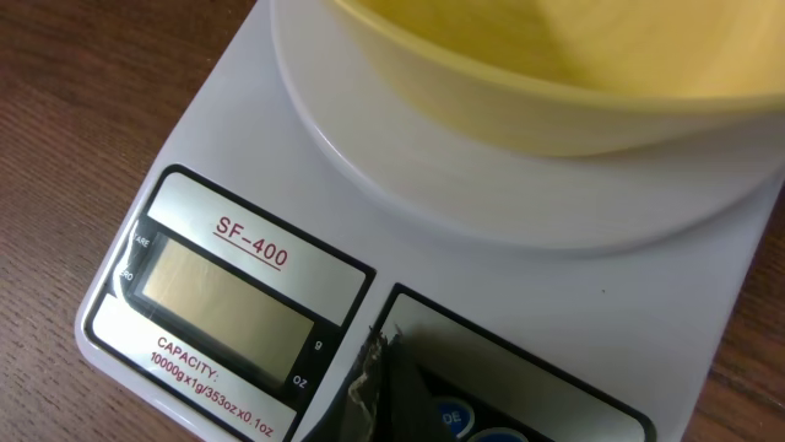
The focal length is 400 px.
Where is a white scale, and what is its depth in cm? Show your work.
Pixel: (263, 263)
Endpoints: (142, 186), (718, 341)
Size in the image = sqrt((718 - 142)^2 + (341 - 186)^2) = 596 px
Physical size ≈ 15.5 cm
Depth = focal length * physical size / size in the image = 400 * 15.5 / 596 = 10.4 cm
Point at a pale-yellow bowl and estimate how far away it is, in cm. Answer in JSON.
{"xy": [543, 59], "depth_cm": 9.1}
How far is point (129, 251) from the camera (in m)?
0.113
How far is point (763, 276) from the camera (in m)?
0.114
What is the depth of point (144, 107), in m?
0.144
